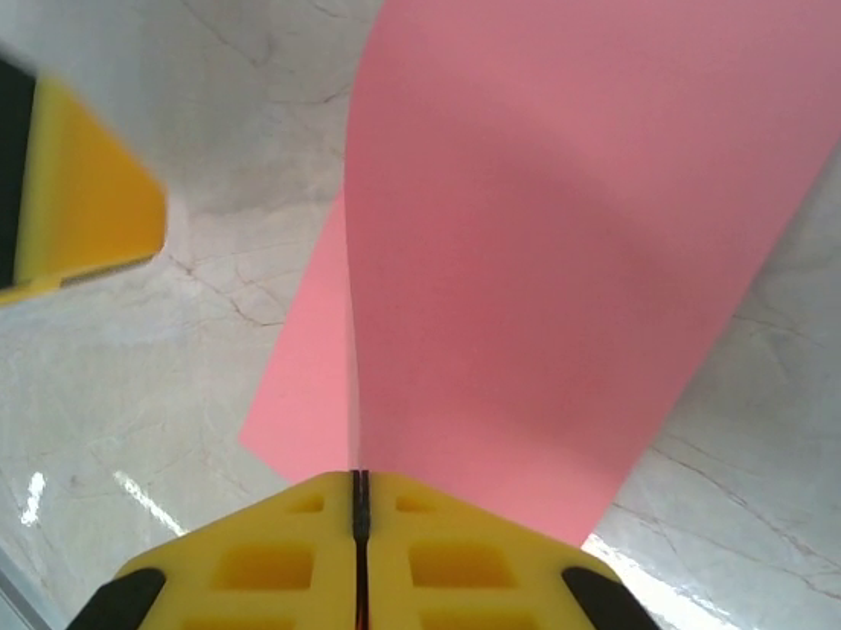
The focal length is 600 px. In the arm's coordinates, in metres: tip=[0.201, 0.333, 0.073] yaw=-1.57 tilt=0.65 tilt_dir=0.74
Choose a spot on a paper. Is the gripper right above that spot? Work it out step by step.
Paper: pixel (597, 113)
Spot straight below the gripper: (476, 419)
Offset right in the image ≈ 0.029 m
Offset up in the image ≈ 0.072 m
Image right, in the arm's axes = (cos(yaw), sin(yaw)) = (cos(-1.57), sin(-1.57)) = (0.001, -1.000)
Image up, in the arm's axes = (-sin(yaw), cos(yaw)) = (1.000, 0.001)
Move = offset right * image right + offset up * image up = 0.029 * (0.001, -1.000) + 0.072 * (1.000, 0.001) = (0.072, -0.029) m
Goal = tip + move = (0.201, 0.333) + (0.072, -0.029) = (0.273, 0.304) m
Distance to move = sqrt(0.072^2 + (-0.029)^2) = 0.078 m
Lined up (within 0.02 m)? 0.078 >= 0.02, so no
